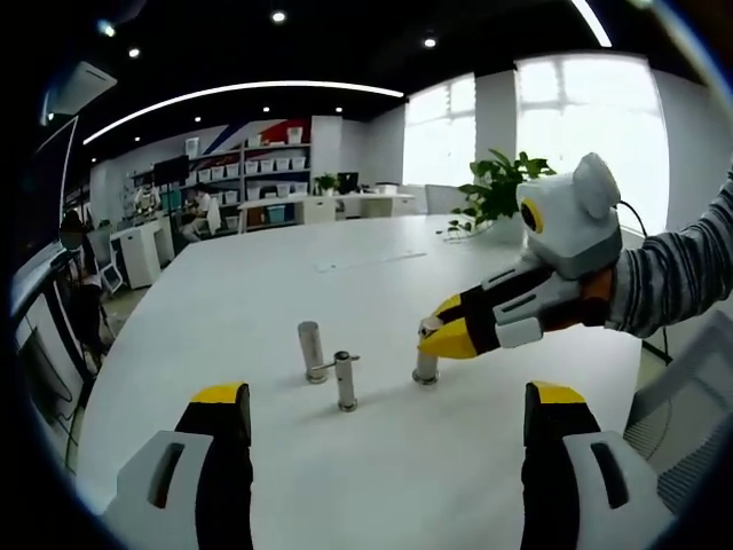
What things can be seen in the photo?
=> Metal cylindrical parts, a gripper with yellow tips, a person's arm in a striped sleeve, a white table, a green plant, shelves with bins, and windows.
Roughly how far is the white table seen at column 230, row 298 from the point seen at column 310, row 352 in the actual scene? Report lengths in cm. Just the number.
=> 27.3
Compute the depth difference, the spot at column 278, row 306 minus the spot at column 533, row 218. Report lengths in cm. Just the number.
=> 23.3
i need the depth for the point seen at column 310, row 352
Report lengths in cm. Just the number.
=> 21.4
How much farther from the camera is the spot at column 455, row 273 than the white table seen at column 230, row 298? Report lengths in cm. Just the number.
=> 14.1
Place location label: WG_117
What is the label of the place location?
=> WG_117
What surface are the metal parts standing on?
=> A white tabletop
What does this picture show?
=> A hand-held gripper with yellow tips holds one of three small metal cylindrical parts on a white table in an office-like room, with another gripper's jaws at the bottom edge.
